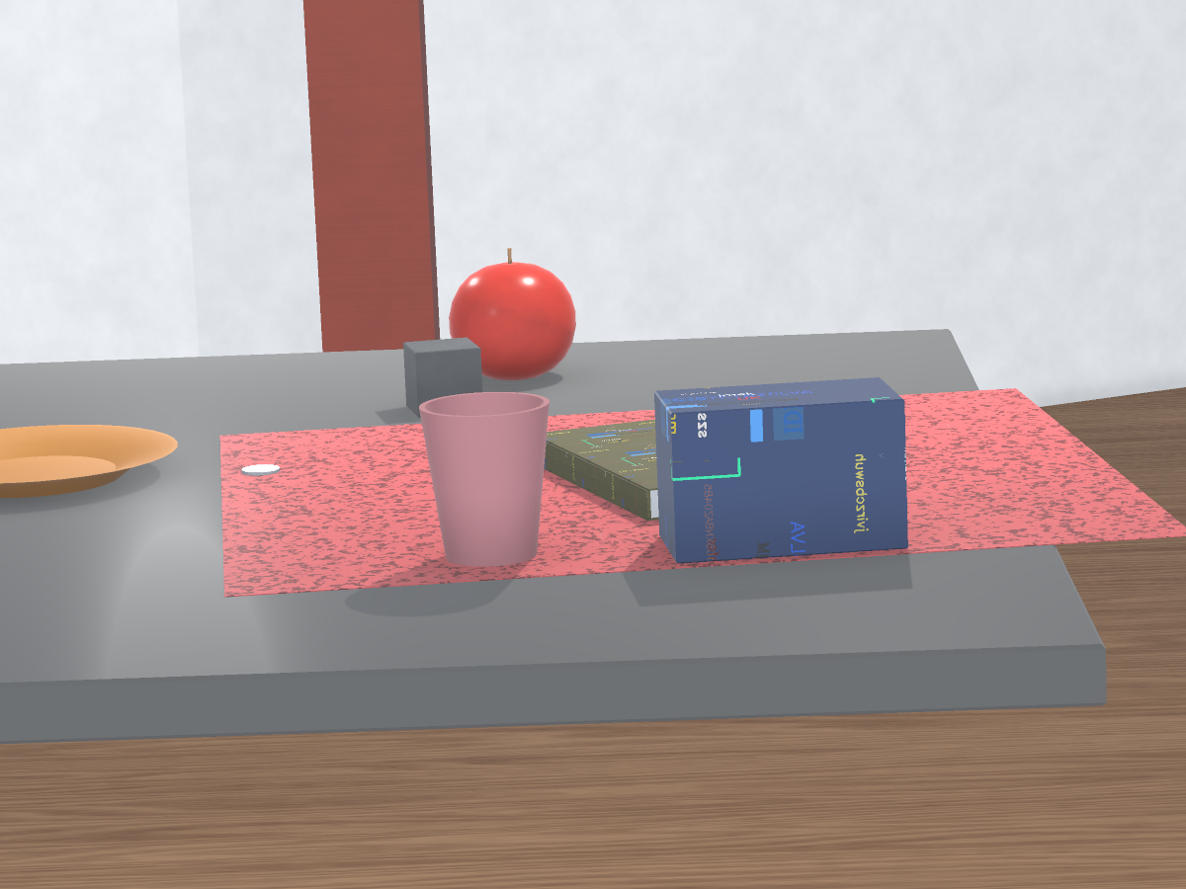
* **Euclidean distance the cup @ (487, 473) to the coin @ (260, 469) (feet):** 1.0
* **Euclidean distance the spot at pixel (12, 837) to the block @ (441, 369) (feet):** 4.6
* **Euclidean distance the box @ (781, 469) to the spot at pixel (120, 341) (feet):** 9.9
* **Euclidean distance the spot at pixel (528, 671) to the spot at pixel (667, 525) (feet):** 0.8
